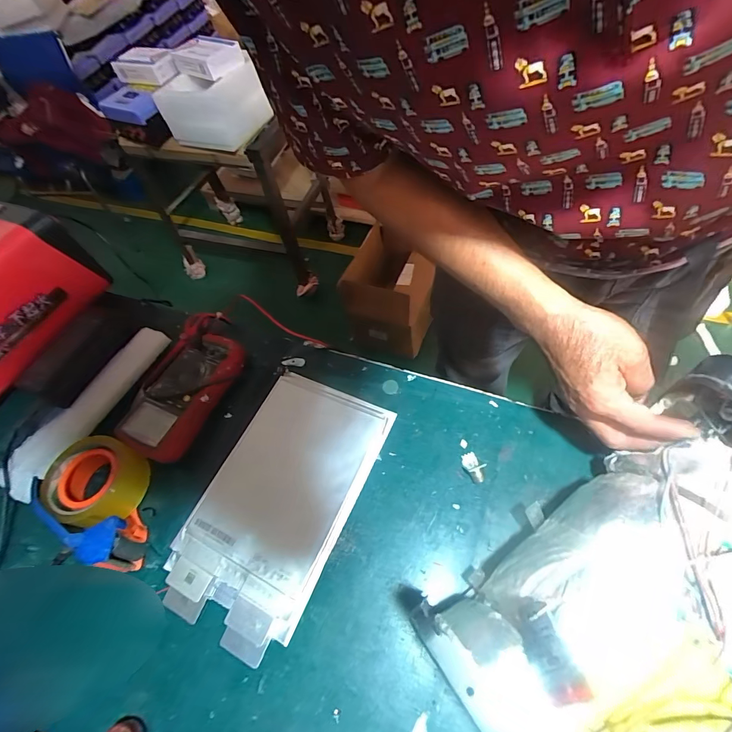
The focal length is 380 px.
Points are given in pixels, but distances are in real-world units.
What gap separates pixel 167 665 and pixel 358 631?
0.19 m

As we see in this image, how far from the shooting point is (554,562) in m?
0.28

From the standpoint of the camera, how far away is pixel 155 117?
1.27m

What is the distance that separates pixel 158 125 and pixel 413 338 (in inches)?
42.83

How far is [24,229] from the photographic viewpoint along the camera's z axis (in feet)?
1.88

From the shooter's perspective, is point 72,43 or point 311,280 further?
point 72,43

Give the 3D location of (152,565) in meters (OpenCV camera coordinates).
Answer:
(-0.234, 0.219, 0.421)

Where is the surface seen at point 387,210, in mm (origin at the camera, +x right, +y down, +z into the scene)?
(20, -146, 362)

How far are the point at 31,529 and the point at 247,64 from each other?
130.5cm

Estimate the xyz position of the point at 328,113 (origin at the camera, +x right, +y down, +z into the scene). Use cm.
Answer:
(-2.8, -18.9, 28.8)

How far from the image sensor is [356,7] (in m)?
0.18

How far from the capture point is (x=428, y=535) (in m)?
0.40

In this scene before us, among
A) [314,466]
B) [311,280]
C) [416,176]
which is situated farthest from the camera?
[311,280]

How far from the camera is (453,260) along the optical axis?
0.36 meters

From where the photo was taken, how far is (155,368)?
0.52 m

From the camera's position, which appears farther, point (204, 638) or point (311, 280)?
point (311, 280)

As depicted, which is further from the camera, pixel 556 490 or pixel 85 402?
pixel 85 402

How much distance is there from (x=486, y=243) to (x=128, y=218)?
102.25 inches

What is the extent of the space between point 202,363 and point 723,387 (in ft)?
1.72

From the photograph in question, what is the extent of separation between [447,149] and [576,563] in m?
0.30

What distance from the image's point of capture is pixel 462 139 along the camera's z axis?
0.758 ft

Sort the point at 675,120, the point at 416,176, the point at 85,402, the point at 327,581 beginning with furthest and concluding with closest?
the point at 85,402
the point at 327,581
the point at 416,176
the point at 675,120

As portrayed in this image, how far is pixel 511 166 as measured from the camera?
0.801ft
